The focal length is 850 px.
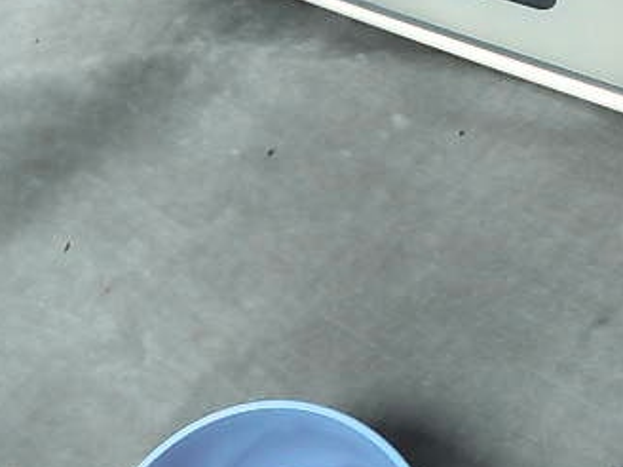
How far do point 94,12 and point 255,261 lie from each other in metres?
0.242

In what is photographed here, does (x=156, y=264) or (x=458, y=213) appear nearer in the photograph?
(x=458, y=213)

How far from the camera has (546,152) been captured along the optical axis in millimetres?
383

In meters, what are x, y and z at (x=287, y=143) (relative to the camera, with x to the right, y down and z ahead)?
(-0.012, -0.046, 0.443)

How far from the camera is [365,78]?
44.6cm

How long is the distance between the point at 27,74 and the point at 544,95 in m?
0.328

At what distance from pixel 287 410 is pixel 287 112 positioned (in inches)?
7.60

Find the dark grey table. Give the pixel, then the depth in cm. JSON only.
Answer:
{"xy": [259, 221], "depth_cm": 42.3}

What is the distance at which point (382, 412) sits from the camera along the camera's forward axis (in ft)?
1.140

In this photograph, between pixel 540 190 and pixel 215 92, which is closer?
pixel 540 190

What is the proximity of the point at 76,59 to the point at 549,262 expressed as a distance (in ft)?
1.087

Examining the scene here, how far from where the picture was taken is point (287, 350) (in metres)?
0.380

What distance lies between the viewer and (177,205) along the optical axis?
17.67 inches

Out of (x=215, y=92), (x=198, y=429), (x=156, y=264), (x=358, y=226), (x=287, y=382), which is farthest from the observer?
(x=215, y=92)

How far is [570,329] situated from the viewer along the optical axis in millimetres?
337

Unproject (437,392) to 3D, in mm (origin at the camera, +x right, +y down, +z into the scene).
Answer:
(51, 64, 344)

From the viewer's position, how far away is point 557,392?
32.6 centimetres

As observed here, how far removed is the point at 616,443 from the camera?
308 mm
